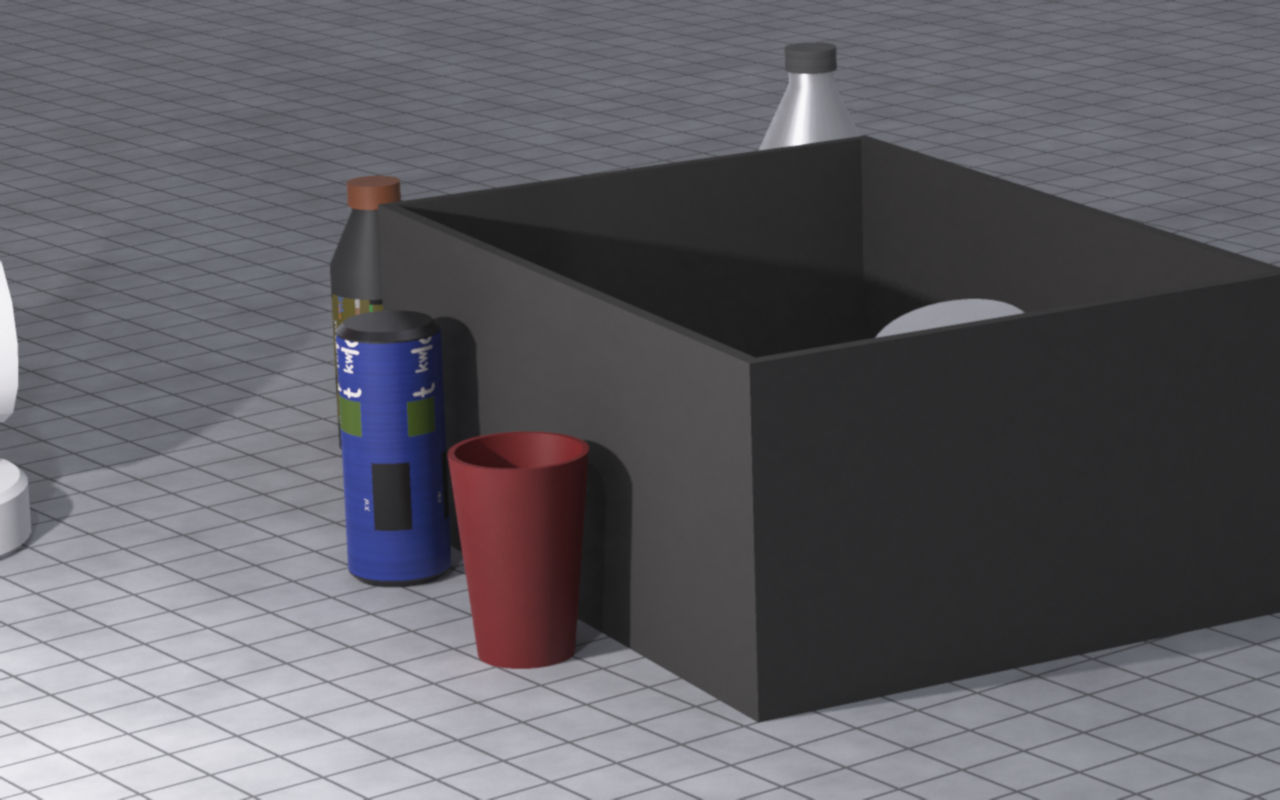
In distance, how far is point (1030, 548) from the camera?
1975 millimetres

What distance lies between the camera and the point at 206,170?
3.143 meters

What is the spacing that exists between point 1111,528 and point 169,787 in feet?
1.524

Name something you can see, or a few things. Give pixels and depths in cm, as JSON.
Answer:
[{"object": "can", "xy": [393, 448], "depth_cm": 211.4}]

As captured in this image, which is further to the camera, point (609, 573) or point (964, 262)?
point (964, 262)

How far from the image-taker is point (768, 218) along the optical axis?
2.328 meters

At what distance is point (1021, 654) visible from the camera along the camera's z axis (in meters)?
1.986

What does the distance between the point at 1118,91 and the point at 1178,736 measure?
149.6cm

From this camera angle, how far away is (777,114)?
2433 millimetres

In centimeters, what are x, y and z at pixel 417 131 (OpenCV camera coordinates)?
(-17.2, -20.8, 325.9)

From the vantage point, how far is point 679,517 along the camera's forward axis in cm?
196.3

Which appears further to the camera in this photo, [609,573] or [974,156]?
[974,156]

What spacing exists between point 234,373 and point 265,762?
697 mm

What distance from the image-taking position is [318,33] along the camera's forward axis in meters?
3.689

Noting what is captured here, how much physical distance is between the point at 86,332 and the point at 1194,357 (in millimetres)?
915

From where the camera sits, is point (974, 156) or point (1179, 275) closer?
point (1179, 275)

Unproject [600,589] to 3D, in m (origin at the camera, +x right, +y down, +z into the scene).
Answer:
(-0.019, 0.092, 2.051)

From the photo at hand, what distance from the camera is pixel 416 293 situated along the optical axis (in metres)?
2.194
